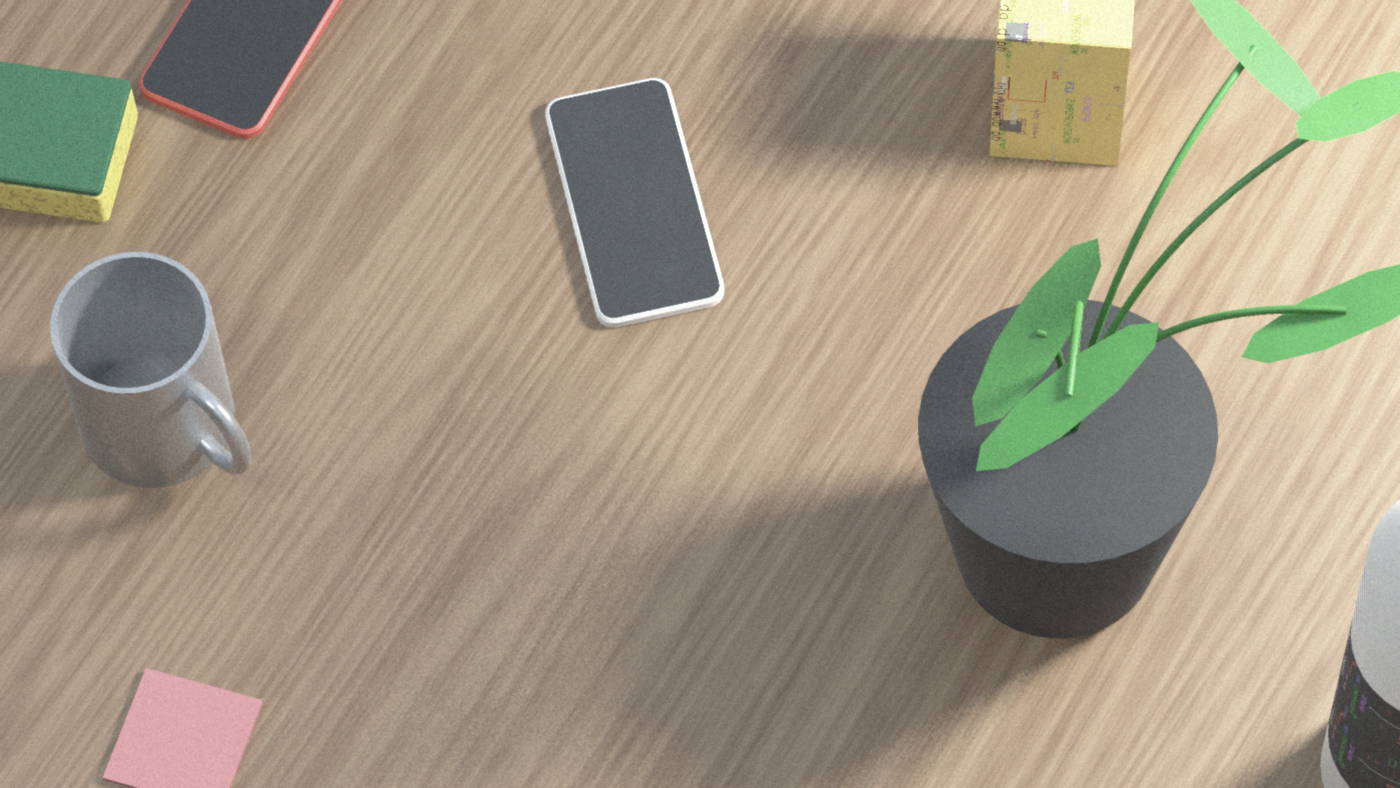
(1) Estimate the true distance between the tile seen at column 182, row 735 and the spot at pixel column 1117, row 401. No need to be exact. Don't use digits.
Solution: fifty centimetres
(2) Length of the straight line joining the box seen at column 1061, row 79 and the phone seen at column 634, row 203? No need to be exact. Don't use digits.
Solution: twenty-four centimetres
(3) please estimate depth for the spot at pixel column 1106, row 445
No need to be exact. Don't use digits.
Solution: two hundred thirty-one centimetres
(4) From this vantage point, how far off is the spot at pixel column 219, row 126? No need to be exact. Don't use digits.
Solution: two hundred fifty-five centimetres
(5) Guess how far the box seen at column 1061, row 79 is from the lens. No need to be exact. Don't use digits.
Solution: two hundred forty-six centimetres
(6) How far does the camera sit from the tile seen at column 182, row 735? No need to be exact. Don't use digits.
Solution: two hundred thirty-nine centimetres
